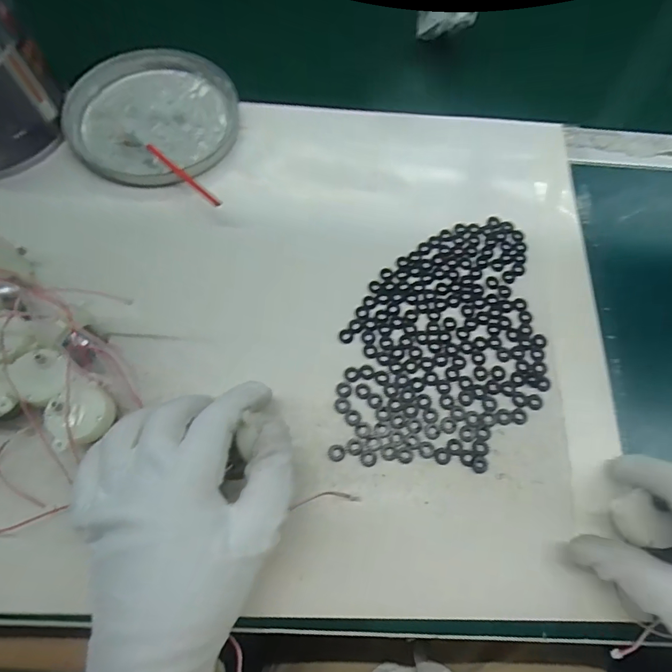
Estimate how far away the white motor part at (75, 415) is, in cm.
23.5
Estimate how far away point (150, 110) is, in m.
0.33
